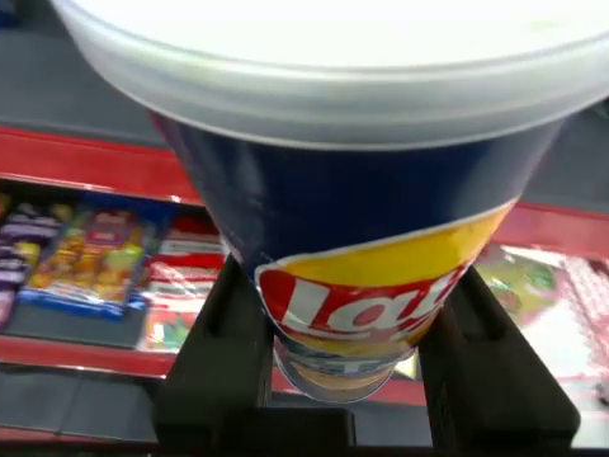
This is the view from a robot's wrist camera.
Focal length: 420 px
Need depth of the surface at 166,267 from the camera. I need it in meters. approx. 0.69 m
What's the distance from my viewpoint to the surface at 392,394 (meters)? approx. 0.67 m
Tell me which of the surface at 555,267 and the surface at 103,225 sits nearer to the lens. the surface at 555,267
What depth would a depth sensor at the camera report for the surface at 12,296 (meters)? approx. 0.65 m
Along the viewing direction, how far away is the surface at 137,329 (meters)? approx. 0.65 m
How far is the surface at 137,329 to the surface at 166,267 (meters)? approx. 0.11 m
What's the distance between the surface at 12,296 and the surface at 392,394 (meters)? approx. 0.62 m
